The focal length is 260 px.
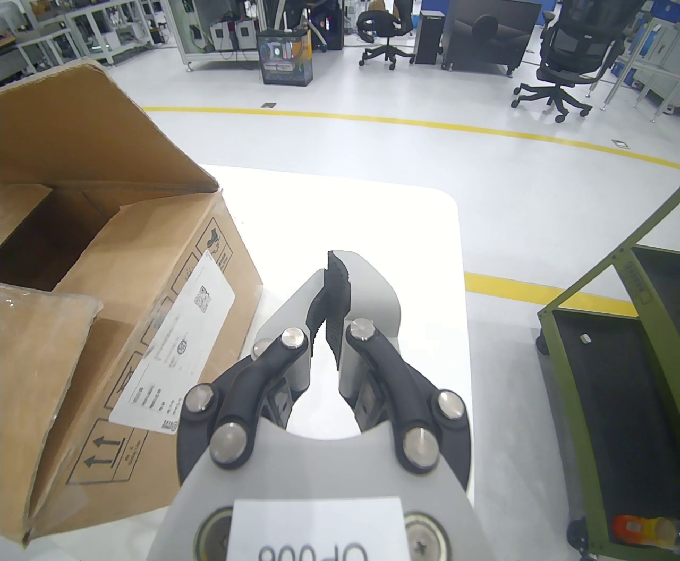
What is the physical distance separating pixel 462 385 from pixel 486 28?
3.29 m

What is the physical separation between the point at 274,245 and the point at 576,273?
1323 mm

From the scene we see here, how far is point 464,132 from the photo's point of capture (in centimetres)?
179.1

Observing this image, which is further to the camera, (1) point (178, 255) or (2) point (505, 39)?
(2) point (505, 39)

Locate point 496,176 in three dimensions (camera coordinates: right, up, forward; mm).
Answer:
(978, 570, 1471)

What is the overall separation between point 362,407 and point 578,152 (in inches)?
97.18

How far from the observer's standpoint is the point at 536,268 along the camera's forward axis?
106.5cm

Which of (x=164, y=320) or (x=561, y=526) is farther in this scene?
(x=561, y=526)

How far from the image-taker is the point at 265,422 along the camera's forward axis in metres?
0.06

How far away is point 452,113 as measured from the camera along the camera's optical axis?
6.462 feet

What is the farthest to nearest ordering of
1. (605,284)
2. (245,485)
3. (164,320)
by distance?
1. (605,284)
2. (164,320)
3. (245,485)

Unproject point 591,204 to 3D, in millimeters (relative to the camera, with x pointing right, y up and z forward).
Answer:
(1448, 377, 1315)

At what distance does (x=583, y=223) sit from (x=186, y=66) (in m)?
4.19

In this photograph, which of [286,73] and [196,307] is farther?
[286,73]

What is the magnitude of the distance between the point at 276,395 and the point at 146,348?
0.14 m

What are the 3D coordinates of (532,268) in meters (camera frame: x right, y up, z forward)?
(0.865, 0.012, 1.062)

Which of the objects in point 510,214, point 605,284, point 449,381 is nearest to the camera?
point 449,381

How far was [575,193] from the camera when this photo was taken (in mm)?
1369

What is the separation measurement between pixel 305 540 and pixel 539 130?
2608mm

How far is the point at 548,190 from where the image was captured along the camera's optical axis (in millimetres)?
1382

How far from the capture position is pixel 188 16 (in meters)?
2.47

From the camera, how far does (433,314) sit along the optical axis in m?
0.31

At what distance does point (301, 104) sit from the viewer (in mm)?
2126
